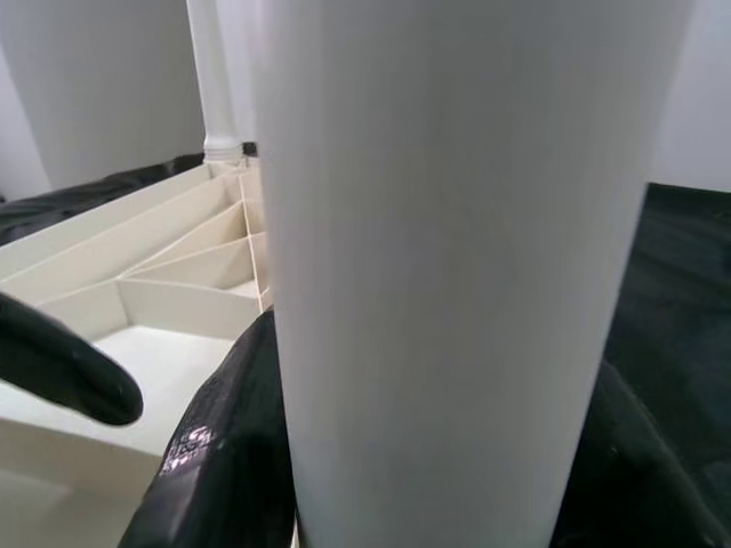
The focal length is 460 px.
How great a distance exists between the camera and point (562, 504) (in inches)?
2.39

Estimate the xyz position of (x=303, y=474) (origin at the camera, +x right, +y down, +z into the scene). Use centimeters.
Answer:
(-0.8, 2.7, 6.1)

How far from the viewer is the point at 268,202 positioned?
57mm

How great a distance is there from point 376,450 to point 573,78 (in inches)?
1.73

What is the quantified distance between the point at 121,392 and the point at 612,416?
14.5cm

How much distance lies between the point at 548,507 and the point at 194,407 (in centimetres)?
4.9

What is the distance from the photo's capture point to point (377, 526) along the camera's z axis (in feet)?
0.186

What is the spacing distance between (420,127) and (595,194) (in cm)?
2.0

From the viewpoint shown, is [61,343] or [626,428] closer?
[626,428]

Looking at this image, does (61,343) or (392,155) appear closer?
(392,155)

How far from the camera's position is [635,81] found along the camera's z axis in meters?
0.043

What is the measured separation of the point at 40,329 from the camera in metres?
0.144

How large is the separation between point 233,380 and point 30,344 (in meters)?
0.115

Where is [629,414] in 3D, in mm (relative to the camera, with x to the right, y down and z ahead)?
(36, 20, 61)

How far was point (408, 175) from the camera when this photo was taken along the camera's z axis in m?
0.044

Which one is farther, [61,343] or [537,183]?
[61,343]

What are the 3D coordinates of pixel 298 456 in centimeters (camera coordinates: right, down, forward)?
(-0.8, 2.5, 6.1)

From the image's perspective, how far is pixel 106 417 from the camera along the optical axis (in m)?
0.151

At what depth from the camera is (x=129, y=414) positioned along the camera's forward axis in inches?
6.04

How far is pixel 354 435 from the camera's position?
0.177ft

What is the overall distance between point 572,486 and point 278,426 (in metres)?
0.040
